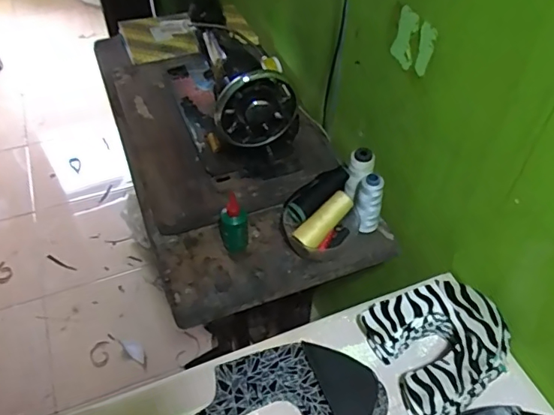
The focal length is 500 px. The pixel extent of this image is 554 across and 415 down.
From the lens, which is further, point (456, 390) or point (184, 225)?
point (184, 225)

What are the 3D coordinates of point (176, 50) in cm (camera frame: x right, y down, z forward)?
(-23.9, -37.2, 119.5)

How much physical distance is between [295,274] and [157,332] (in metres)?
0.879

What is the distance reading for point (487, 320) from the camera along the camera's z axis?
65.0 centimetres

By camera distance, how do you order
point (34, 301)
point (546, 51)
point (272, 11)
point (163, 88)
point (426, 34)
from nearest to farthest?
point (546, 51) → point (426, 34) → point (163, 88) → point (272, 11) → point (34, 301)

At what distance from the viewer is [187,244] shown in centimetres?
84.7

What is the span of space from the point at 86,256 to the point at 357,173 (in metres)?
1.234

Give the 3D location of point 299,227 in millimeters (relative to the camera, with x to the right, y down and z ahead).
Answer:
(37, 31, 789)

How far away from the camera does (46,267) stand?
5.517 feet

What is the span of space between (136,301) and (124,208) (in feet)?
1.183

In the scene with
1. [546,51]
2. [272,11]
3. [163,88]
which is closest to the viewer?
[546,51]

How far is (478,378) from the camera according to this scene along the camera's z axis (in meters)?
0.618

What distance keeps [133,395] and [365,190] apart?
0.450m

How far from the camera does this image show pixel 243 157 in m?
0.926

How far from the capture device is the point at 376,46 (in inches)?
33.19

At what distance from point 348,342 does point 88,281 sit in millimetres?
1196

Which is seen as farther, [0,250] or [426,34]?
[0,250]

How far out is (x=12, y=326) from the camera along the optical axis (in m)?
1.542

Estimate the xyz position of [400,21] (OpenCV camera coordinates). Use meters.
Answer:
(0.181, -0.273, 0.731)

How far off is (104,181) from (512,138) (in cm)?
170.7

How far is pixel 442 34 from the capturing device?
664 mm

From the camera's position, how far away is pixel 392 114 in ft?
2.852

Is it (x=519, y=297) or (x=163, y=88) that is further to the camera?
(x=163, y=88)
